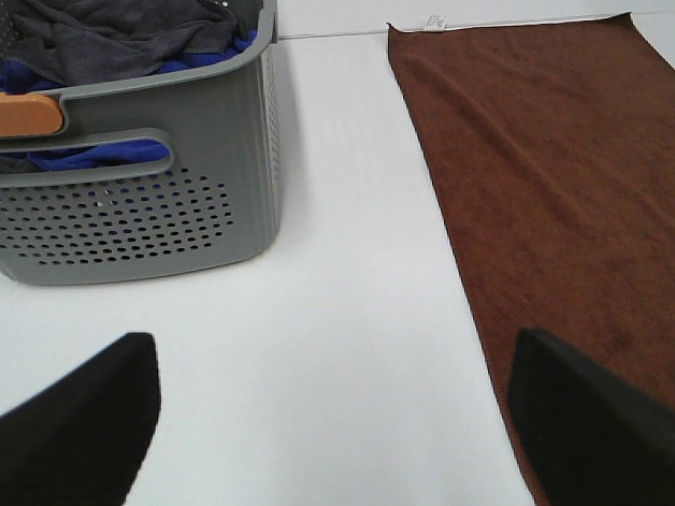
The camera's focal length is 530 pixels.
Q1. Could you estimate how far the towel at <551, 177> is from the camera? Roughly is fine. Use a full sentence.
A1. From the viewpoint of this photo, the towel at <551, 177> is 20 inches away.

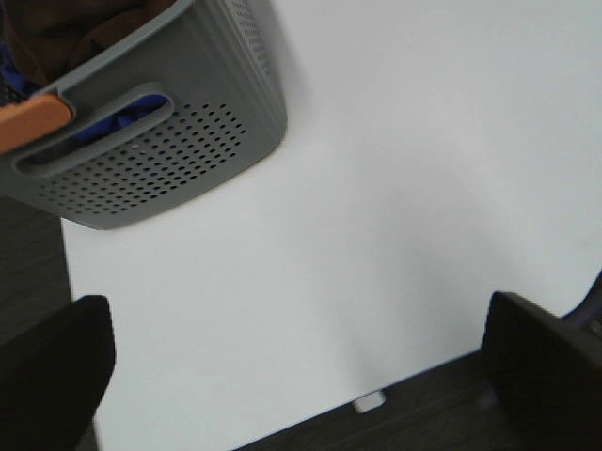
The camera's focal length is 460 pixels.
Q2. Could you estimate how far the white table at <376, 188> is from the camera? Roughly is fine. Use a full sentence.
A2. From the viewpoint of this photo, the white table at <376, 188> is 16 inches away.

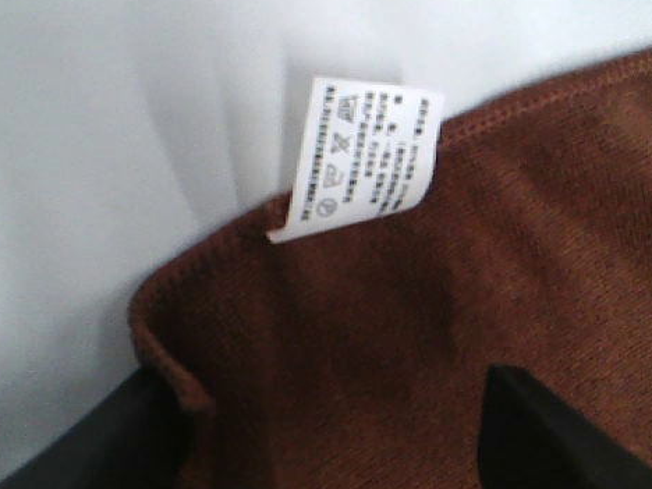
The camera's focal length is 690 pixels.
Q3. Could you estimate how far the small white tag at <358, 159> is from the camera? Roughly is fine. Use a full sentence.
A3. From the viewpoint of this photo, the small white tag at <358, 159> is 4 inches away.

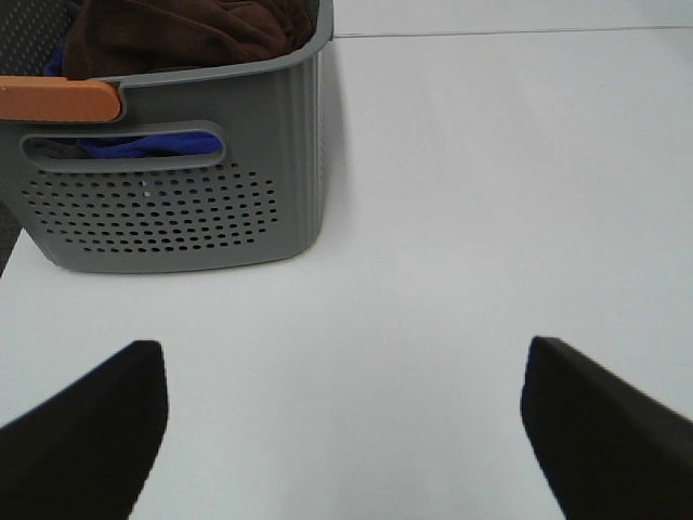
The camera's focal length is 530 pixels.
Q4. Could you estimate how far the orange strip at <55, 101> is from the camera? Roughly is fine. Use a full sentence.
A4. From the viewpoint of this photo, the orange strip at <55, 101> is 12 inches away.

